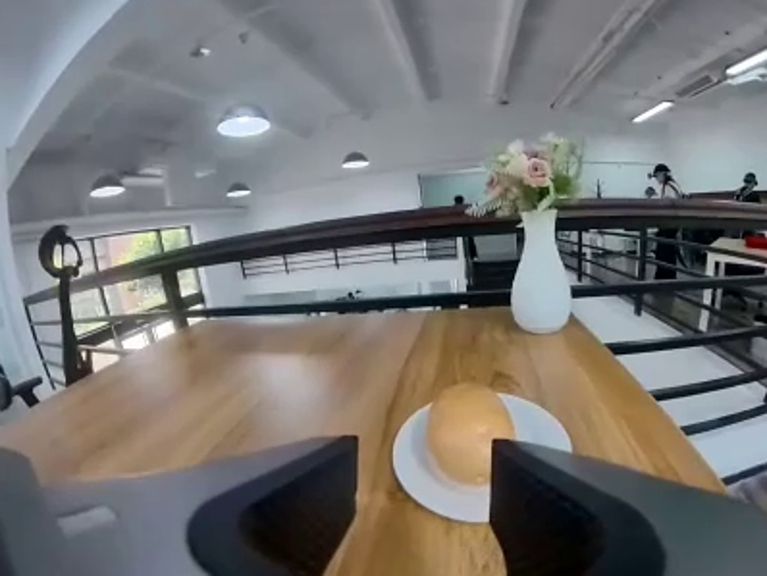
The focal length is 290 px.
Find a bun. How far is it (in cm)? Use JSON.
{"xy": [469, 417], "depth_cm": 21.3}
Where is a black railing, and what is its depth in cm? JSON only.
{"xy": [640, 266], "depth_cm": 201.9}
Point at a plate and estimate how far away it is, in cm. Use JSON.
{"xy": [451, 499], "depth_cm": 19.3}
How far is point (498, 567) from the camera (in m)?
0.14
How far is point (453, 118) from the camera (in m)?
5.13
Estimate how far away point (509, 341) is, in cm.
46.5
